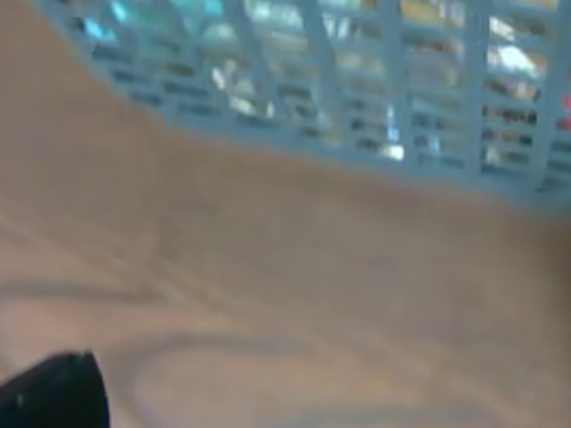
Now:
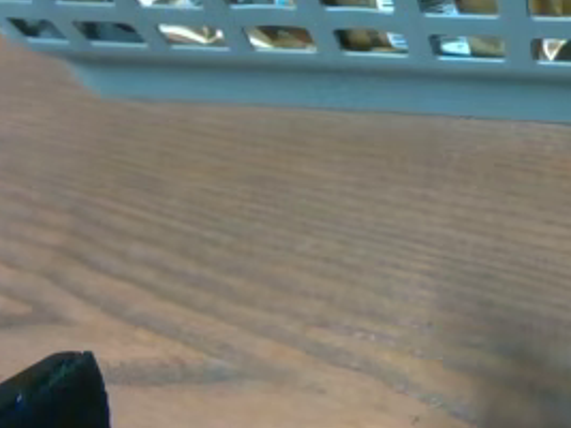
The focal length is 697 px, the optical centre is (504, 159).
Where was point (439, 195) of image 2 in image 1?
[413, 239]
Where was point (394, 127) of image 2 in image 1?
[385, 183]
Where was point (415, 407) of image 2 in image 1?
[392, 376]
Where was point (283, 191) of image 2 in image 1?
[309, 223]
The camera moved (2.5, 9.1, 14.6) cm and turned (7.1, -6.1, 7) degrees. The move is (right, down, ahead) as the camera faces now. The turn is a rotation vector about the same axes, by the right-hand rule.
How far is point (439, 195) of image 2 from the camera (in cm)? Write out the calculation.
Same point in image 1: (413, 239)
Lens distortion: small
With the camera's turn undone = (413, 239) rotated by (-7.1, 6.1, -7) degrees = (502, 333)
Shift in y = 333 - 195 = 138 px
Pixels from centre = 333 - 159 = 174 px
Depth = (focal length * move down - pixels from centre * move ahead) / shift = (697 * 9.1 - 174 * 14.6) / 138 = (6342.7 - 2540.4) / 138 = 3802.3 / 138 = 27.6 cm
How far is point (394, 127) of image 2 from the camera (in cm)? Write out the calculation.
Same point in image 1: (385, 183)
Lens distortion: small
With the camera's turn undone = (385, 183) rotated by (-7.1, 6.1, -7) degrees = (468, 279)
Shift in y = 279 - 127 = 152 px
Pixels from centre = 279 - 159 = 120 px
Depth = (focal length * move down - pixels from centre * move ahead) / shift = (697 * 9.1 - 120 * 14.6) / 152 = (6342.7 - 1752) / 152 = 4590.7 / 152 = 30.2 cm
